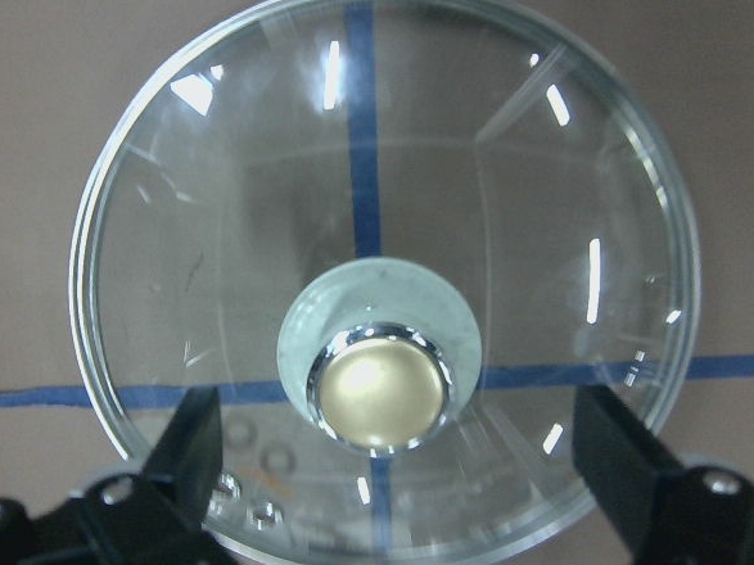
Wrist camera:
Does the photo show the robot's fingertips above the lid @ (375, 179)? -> No.
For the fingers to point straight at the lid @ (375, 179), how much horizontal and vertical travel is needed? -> Left 0.5 cm, then up 5.1 cm.
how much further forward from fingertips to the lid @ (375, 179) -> 9.3 cm.
